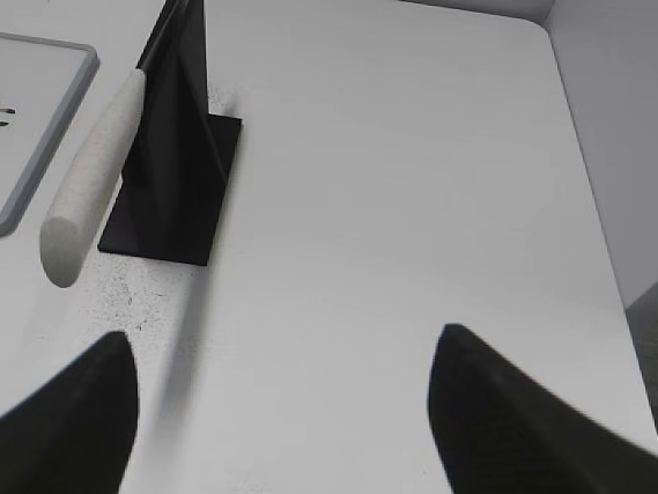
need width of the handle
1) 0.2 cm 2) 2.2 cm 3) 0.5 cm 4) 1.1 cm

2

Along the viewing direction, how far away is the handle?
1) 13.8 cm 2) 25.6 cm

2

